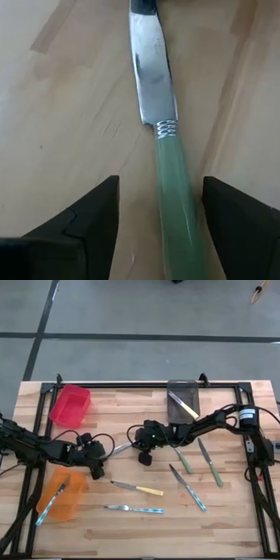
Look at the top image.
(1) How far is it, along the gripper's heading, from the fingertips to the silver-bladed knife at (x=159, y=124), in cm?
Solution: 2.2 cm
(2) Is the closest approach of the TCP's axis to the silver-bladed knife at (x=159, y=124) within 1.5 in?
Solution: yep
